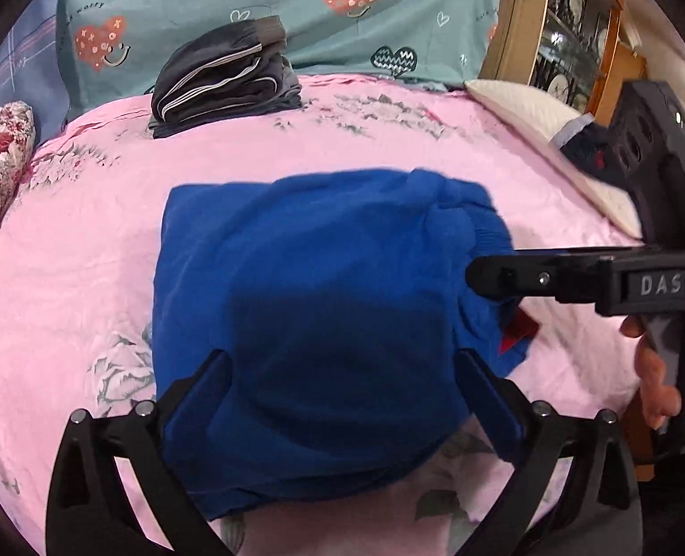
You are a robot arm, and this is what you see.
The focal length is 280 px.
Question: the depth at the surface at (x=546, y=217)? Tell me briefly.
Answer: About 12.0 in from the camera.

Question: Which is closer to the camera if you compare the surface at (x=366, y=328) and the surface at (x=149, y=137)? Tell me briefly.
Answer: Looks like the surface at (x=366, y=328).

Question: Who is nearer to the camera, the surface at (x=337, y=141) or the surface at (x=317, y=279)? Tell me briefly.
Answer: The surface at (x=317, y=279), it seems.

Question: From the camera's point of view, is the surface at (x=205, y=292) more than 8 in away? Write 1 for yes and 0 for no.
Answer: 0

Question: How far back from the lens is the surface at (x=539, y=94)? Tell me briefly.
Answer: Roughly 21.0 in from the viewpoint.

Question: Any idea how far the surface at (x=205, y=292) is from the surface at (x=337, y=141)? Tell me briefly.
Answer: Somewhere around 11.7 in.

Question: what is distance between the surface at (x=149, y=137) and the surface at (x=366, y=328)
Tell me briefly.
Answer: Around 17.5 in, point to point.

